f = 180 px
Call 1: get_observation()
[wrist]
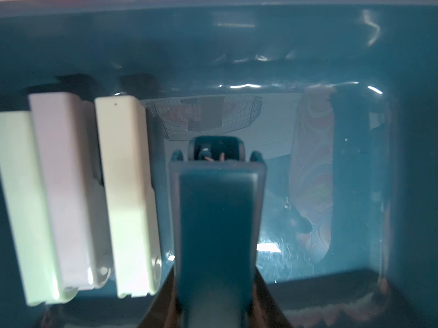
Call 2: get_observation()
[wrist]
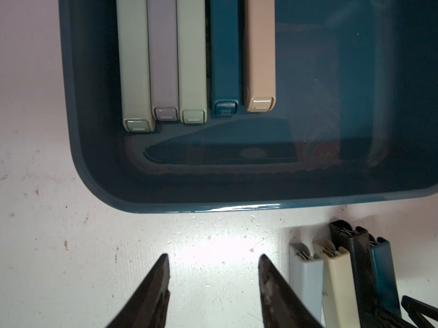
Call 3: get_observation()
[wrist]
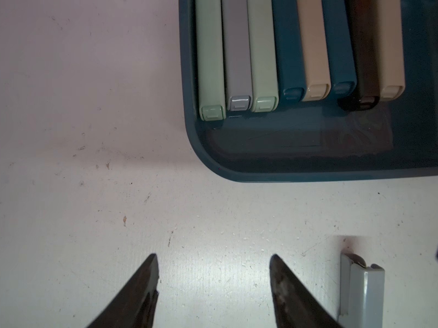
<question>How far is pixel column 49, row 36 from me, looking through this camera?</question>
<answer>Around 0.20 m.</answer>
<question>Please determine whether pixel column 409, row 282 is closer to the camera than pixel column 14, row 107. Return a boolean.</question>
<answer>False</answer>
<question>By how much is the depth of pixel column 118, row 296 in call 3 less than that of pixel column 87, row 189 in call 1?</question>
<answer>0.07 m.</answer>
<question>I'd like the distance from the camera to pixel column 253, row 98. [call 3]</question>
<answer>Around 0.20 m.</answer>
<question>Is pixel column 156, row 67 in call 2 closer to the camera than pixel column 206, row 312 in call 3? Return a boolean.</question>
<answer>True</answer>
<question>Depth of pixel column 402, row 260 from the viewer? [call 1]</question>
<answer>Around 0.18 m.</answer>
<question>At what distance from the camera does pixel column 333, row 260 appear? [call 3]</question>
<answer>Around 0.23 m.</answer>
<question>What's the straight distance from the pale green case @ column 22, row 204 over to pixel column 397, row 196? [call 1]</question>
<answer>Around 0.32 m.</answer>
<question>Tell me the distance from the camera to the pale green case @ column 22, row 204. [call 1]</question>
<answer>Around 0.13 m.</answer>
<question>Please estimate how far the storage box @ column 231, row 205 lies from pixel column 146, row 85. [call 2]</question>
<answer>Around 0.13 m.</answer>
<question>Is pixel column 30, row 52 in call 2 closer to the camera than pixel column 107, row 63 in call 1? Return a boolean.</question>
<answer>False</answer>
